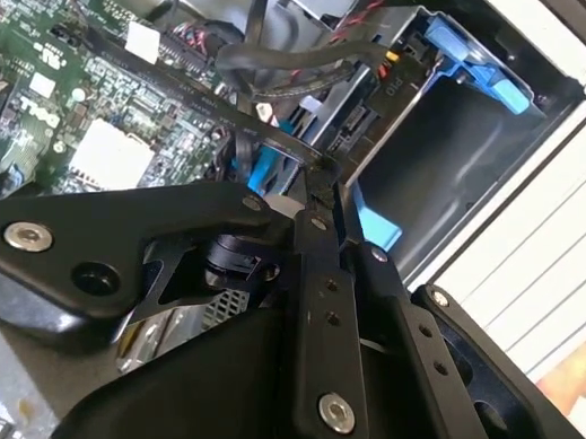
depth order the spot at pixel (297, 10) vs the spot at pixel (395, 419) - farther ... The spot at pixel (297, 10).
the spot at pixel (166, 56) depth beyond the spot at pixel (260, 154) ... 6.2 cm.
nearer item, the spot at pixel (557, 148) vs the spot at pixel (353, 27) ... The spot at pixel (557, 148).
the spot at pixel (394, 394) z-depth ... 8.1 cm.
